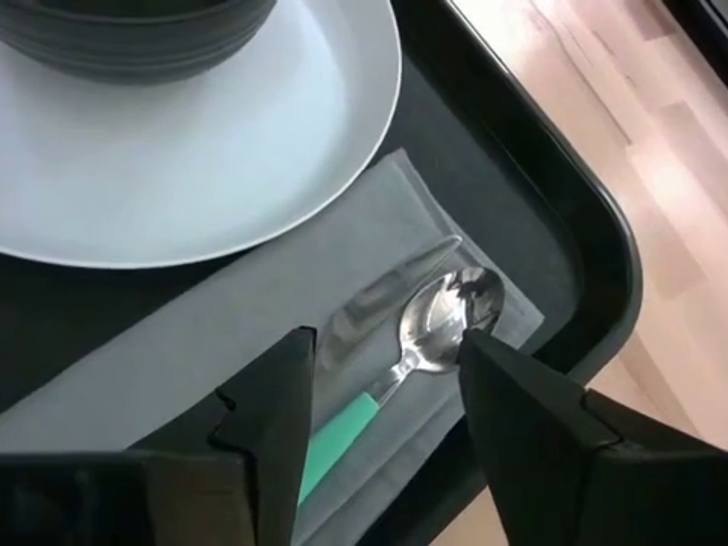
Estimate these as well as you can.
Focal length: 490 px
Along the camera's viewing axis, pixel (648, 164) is 33.9 centimetres out.
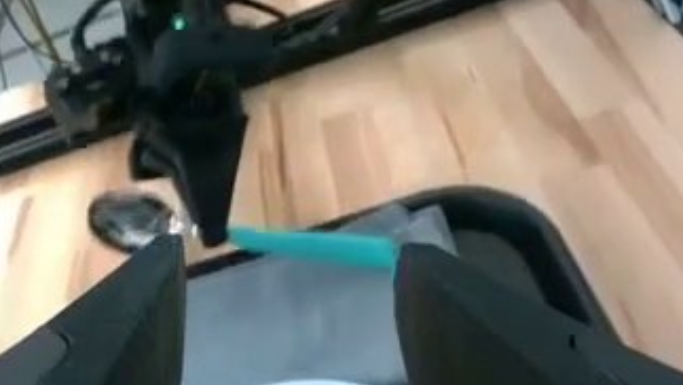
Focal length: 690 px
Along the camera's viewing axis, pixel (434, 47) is 62.7 centimetres out.
